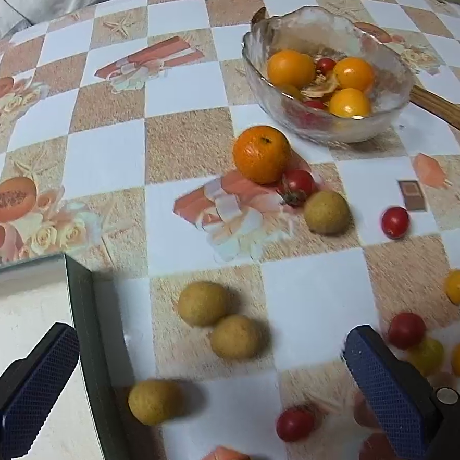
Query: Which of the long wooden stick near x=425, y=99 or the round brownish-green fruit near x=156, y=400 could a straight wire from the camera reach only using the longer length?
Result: the long wooden stick
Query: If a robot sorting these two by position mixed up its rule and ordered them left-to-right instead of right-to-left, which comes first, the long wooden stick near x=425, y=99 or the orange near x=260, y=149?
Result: the orange
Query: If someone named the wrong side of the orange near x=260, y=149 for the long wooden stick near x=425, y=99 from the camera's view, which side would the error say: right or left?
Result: left
